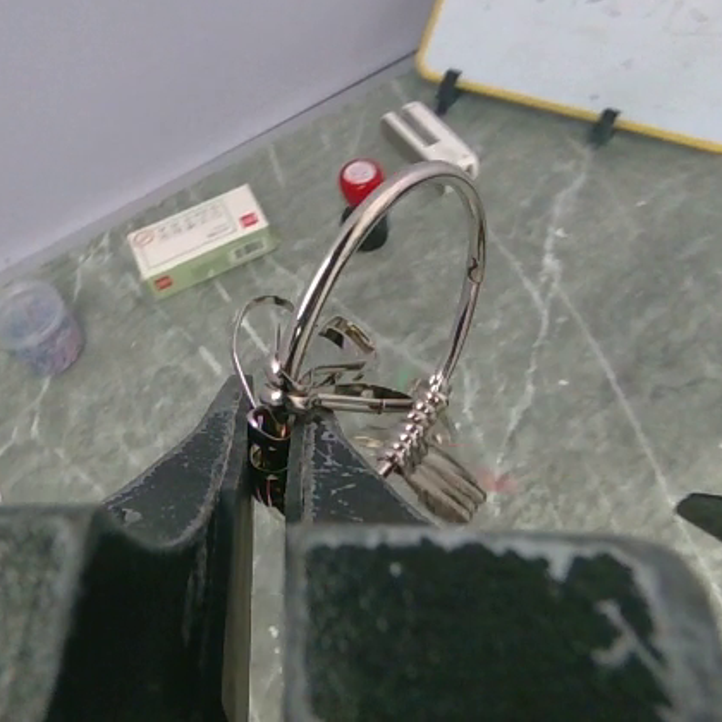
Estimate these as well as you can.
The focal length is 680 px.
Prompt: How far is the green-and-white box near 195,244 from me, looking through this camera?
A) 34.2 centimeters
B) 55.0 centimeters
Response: B) 55.0 centimeters

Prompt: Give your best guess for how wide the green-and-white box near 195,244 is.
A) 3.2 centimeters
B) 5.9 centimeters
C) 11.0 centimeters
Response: B) 5.9 centimeters

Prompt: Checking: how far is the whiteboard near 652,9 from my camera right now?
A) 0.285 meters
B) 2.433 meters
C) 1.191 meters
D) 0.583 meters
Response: D) 0.583 meters

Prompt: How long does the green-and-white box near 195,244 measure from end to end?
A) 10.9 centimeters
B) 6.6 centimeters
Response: A) 10.9 centimeters

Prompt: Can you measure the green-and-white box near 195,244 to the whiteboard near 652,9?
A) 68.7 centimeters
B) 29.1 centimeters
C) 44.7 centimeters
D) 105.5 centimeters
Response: C) 44.7 centimeters

